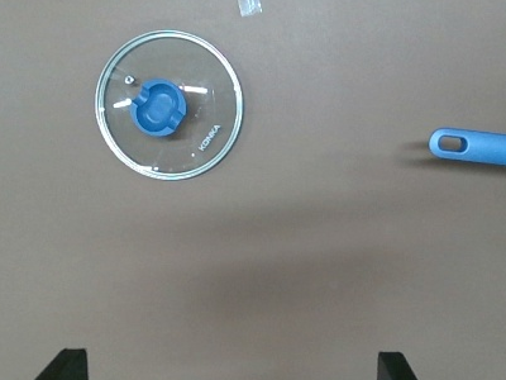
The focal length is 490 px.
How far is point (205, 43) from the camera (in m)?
0.557
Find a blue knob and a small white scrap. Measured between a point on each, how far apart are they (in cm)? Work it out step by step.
Blue knob: pixel (158, 107), depth: about 52.5 cm
Small white scrap: pixel (249, 1), depth: about 54.9 cm
Gap in the image plane: about 15.5 cm
Depth gap = 54.9 - 52.5 = 2.4 cm
Straight-line distance = sqrt(gap in the image plane^2 + depth gap^2) = sqrt(15.5^2 + 2.4^2) = 15.7 cm
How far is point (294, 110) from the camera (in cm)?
56.7
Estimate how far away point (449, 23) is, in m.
0.545
